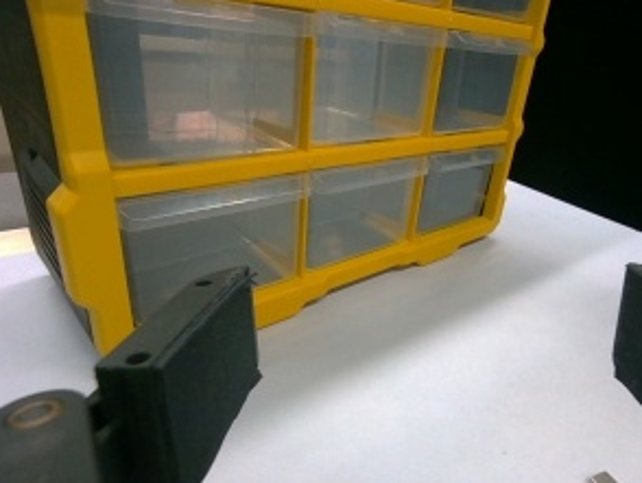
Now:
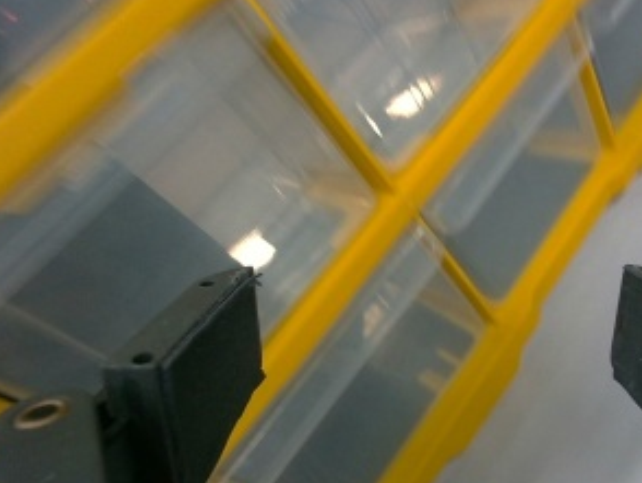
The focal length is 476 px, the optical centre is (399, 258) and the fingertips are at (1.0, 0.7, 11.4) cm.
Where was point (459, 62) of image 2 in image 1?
[363, 132]
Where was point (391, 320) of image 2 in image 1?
[261, 204]
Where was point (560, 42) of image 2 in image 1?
[415, 157]
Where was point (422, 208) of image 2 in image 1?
[313, 168]
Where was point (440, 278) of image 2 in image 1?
[294, 209]
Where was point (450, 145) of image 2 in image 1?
[344, 155]
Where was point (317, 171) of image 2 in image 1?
[262, 122]
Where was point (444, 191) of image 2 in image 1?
[329, 169]
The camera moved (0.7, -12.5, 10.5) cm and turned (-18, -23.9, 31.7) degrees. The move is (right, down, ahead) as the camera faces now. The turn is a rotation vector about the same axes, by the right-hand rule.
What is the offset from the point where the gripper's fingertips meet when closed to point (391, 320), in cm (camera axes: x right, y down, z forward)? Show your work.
Same point in image 1: (261, 204)
Lens distortion: small
With the camera's turn undone = (261, 204) rotated by (18, 23.9, -31.7) degrees = (403, 84)
Parallax in y = 84 - 320 = -236 px
Pixels from centre = 84 - 258 = -174 px
Depth = (focal length * move down - pixels from centre * move ahead) / parallax = (476 * (-12.5) - (-174) * 10.5) / (-236) = (-5950 - (-1827)) / (-236) = -4123 / (-236) = 17.5 cm
Right of the camera = (x - centre x) * depth / focal length = (391 - 399) * 17.5 / 476 = -0.3 cm
Down from the camera = (y - centre y) * depth / focal length = (320 - 258) * 17.5 / 476 = 2.3 cm
Offset = (right, down, depth) - fingertips = (-0.3, 2.3, 17.5) - (1.0, 0.7, 11.4) = (-1.3, 1.6, 6.1) cm
Between the fingers? no
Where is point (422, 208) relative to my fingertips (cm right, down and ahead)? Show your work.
Same point in image 1: (313, 168)
Lens distortion: small
With the camera's turn undone = (313, 168) rotated by (18, 23.9, -31.7) degrees = (424, 16)
Parallax in y = 16 - 208 = -192 px
Pixels from centre = 16 - 258 = -242 px
Depth = (focal length * move down - pixels from centre * move ahead) / parallax = (476 * (-12.5) - (-242) * 10.5) / (-192) = (-5950 - (-2541)) / (-192) = -3409 / (-192) = 17.8 cm
Right of the camera = (x - centre x) * depth / focal length = (422 - 399) * 17.8 / 476 = 0.9 cm
Down from the camera = (y - centre y) * depth / focal length = (208 - 258) * 17.8 / 476 = -1.9 cm
Offset = (right, down, depth) - fingertips = (0.9, -1.9, 17.8) - (1.0, 0.7, 11.4) = (-0.1, -2.6, 6.4) cm
Between the fingers? no
